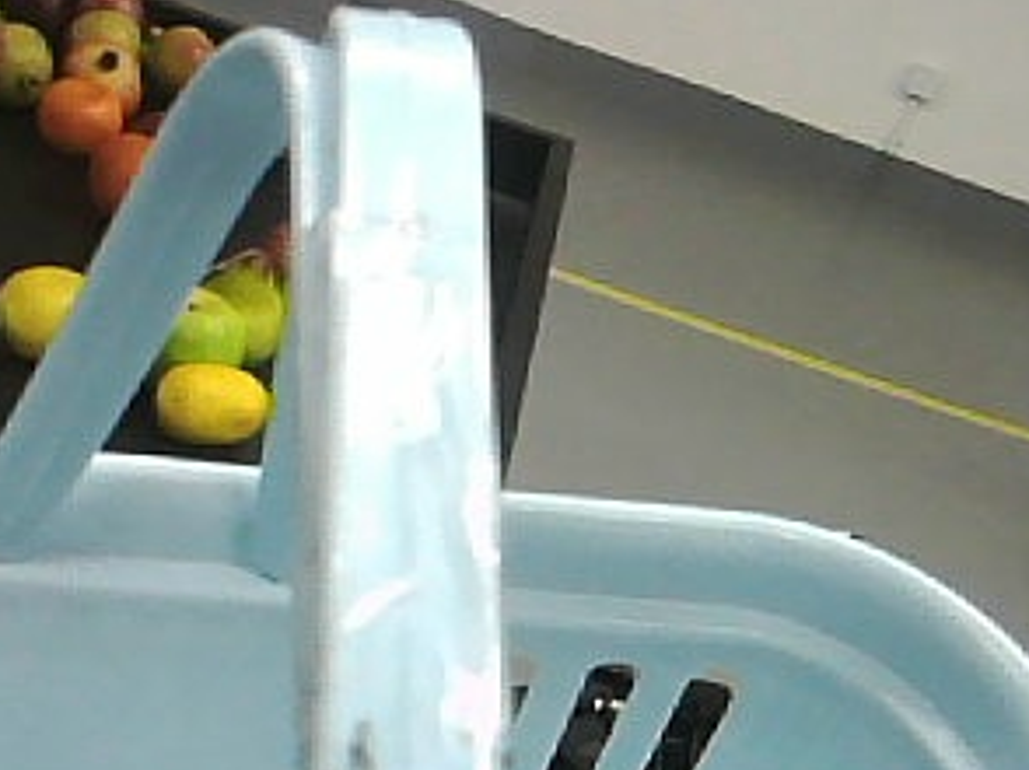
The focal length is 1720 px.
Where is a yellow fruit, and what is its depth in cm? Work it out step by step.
Pixel: (43, 285)
Edge pixels: (11, 347), (50, 268)
Apparent span = √((50 - 11)² + (347 - 268)²) = 88 px
Real span ≈ 5.8 cm
Depth = focal length · real span / apparent span = 1720 · 5.8 / 88 = 113.4 cm
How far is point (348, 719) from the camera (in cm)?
10.8
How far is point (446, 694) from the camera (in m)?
0.109
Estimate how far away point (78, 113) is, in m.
1.462
